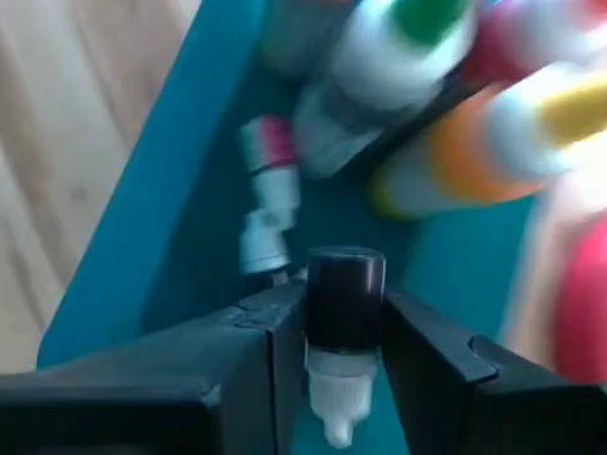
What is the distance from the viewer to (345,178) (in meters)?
0.193

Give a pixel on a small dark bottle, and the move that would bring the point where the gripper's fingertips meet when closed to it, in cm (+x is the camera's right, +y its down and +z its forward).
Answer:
(344,297), offset (-0.2, -0.2, -1.5)

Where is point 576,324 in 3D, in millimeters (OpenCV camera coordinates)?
(131, 47, 195)

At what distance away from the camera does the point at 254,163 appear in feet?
0.562

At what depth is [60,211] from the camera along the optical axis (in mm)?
172

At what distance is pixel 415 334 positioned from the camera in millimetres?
76

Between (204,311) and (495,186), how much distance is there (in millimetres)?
125

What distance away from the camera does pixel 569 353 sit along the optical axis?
0.196 meters

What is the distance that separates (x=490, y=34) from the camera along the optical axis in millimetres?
126

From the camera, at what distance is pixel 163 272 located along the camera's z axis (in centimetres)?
17.6

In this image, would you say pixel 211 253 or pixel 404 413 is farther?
pixel 211 253

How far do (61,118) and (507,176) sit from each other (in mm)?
175

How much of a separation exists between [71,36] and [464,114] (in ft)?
0.551

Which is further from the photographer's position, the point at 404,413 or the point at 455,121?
the point at 455,121

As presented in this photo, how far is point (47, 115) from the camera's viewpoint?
0.571ft

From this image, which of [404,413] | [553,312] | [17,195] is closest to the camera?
[404,413]

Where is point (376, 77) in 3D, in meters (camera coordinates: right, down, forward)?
(0.018, -0.037, 0.102)

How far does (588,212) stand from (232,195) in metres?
0.194
